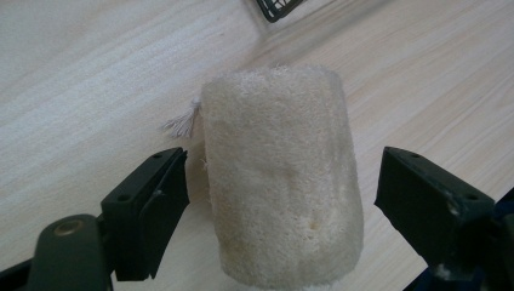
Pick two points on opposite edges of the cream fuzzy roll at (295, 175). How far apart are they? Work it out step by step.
Real span ≈ 5.5 cm
Edges: (210, 188), (355, 167)
Apparent span = √((355 - 210)² + (188 - 167)²) = 147 px
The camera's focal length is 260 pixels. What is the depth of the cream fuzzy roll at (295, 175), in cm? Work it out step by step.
Depth = focal length · real span / apparent span = 260 · 5.5 / 147 = 9.7 cm
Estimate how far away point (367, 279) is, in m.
0.18
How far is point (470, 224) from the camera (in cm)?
6.3
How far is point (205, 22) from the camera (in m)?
0.13
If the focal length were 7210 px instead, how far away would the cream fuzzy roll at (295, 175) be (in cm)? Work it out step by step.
Depth = focal length · real span / apparent span = 7210 · 5.5 / 147 = 269.8 cm
